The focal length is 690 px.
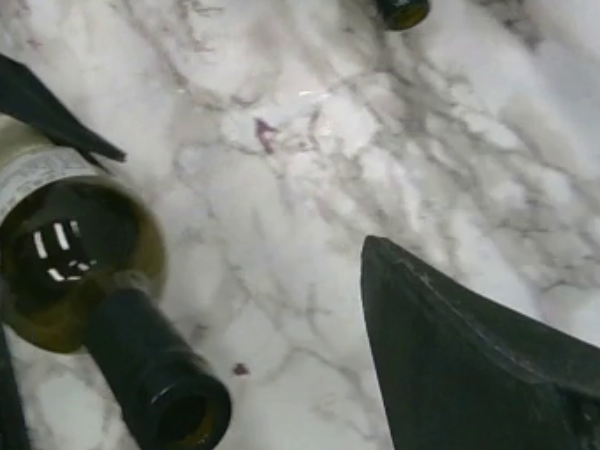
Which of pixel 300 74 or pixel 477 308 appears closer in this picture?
pixel 477 308

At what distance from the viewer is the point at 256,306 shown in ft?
1.373

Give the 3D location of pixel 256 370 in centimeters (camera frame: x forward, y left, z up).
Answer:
(40.9, 2.6, -8.4)

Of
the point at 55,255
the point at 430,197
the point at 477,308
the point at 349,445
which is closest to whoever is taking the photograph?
the point at 477,308

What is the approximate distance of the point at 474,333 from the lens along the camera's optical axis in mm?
95

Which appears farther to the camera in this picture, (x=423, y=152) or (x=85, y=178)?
(x=423, y=152)

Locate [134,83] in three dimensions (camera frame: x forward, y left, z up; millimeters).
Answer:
(473, 117, 100)

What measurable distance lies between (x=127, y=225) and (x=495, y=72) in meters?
0.264

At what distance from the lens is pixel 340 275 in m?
0.414

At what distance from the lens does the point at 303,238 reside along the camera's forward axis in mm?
424

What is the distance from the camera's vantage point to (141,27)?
19.07 inches

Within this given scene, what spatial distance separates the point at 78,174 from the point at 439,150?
23.0cm

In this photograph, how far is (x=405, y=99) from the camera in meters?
0.434

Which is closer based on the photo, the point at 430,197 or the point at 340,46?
the point at 430,197

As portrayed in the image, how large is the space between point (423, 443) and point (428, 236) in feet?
1.002

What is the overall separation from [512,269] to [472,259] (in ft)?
0.070

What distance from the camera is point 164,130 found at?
46.0 cm

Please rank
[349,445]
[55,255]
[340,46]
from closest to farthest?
[55,255] → [349,445] → [340,46]

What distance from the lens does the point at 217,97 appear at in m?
0.458

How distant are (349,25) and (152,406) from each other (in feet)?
1.081

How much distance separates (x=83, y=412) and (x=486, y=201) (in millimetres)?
271

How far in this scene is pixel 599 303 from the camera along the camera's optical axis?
38.8cm

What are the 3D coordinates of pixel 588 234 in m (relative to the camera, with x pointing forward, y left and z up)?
(0.397, -0.154, -0.004)
